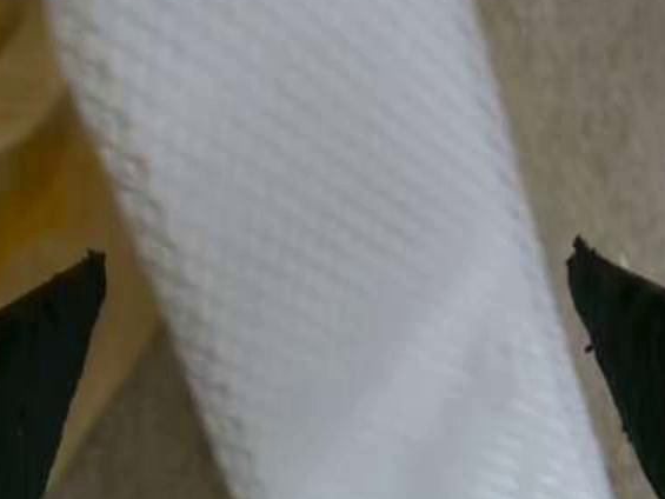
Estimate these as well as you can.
For this image, determine the depth of point (147, 358).
Answer:
15.3 centimetres.
Out of point (115, 301) and point (585, 284), which is closer in?
Answer:
Point (585, 284).
Depth of point (33, 238) from the viewer?
Answer:
13.5 centimetres.
Depth-wise, which is further back, point (137, 465) or point (58, 346)?
Answer:
Point (137, 465).
What is the true 3D distance from point (147, 358) to point (58, 346)?
Answer:
5.9 centimetres.
What's the camera's distance to point (124, 380)?
Answer:
14.8 centimetres.
